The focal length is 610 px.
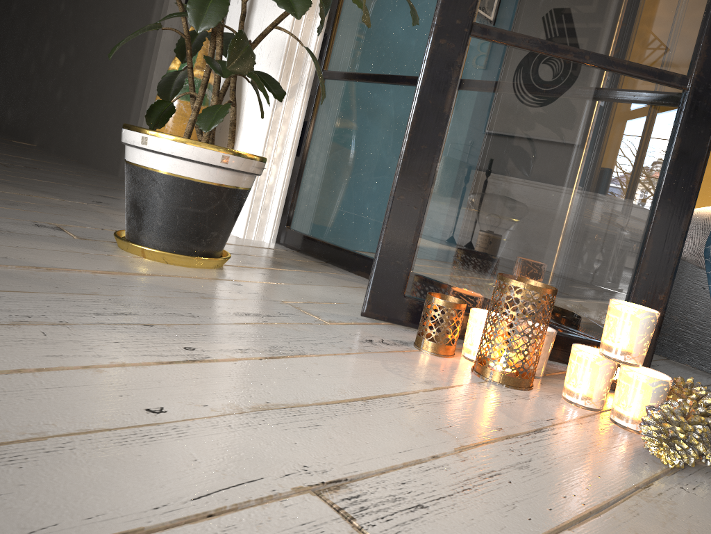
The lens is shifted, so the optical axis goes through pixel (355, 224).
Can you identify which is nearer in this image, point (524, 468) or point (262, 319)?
point (524, 468)

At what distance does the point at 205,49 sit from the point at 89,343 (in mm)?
1500

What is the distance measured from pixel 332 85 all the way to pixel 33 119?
3330mm

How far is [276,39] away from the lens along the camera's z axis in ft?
7.14

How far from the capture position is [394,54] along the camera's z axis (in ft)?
6.51

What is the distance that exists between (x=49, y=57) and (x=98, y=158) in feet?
4.36

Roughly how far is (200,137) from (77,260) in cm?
51

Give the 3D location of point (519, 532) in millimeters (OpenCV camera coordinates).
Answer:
(158, 295, 590)

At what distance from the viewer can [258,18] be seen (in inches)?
89.3

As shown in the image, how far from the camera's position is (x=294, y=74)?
2.18 m

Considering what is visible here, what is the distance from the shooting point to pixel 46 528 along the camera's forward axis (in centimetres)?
43

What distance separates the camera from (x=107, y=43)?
3797mm

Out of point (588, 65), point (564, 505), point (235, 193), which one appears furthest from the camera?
point (235, 193)

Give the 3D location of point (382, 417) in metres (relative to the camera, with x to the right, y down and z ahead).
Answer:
(0.03, 0.25, 0.80)

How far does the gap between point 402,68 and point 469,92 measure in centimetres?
69

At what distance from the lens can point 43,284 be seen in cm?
104

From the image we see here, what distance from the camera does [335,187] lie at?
211cm

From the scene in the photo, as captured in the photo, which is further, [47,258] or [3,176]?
[3,176]

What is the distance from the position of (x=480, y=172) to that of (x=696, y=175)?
461 millimetres

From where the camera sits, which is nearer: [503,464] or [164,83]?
[503,464]

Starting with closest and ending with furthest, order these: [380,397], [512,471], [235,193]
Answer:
[512,471]
[380,397]
[235,193]

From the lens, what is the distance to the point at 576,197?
1.32 m

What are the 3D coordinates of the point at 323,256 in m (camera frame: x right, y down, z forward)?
(-0.11, 0.11, 2.09)
